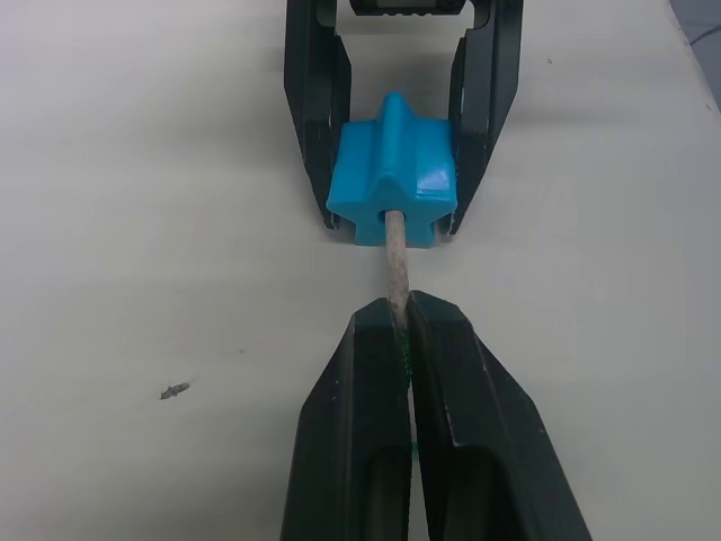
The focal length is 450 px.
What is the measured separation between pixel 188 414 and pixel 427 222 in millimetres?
79

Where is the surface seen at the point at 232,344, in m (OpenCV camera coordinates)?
(-0.035, 0.020, 0.120)

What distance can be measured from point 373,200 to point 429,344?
5.4cm

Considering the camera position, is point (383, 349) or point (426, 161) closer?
point (383, 349)

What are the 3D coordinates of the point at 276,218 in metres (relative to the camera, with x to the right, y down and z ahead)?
(-0.026, -0.016, 0.138)

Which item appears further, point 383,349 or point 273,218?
point 273,218

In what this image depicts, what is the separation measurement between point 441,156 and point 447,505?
87 mm

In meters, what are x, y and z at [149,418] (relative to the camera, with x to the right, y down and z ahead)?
(-0.054, 0.038, 0.114)

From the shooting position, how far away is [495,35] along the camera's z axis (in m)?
0.113

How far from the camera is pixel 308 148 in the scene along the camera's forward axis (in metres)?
0.121

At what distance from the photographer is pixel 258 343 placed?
12.0 cm

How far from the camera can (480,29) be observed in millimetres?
113

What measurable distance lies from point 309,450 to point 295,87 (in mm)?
94

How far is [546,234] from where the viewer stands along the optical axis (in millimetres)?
129

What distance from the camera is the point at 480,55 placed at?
11.2 cm

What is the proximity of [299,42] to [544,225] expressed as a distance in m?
0.086

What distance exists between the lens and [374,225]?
12.4 cm

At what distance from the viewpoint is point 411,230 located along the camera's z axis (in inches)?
4.91

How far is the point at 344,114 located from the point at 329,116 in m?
0.016

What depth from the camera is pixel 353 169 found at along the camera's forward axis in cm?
12.1

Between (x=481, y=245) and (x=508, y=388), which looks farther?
(x=481, y=245)
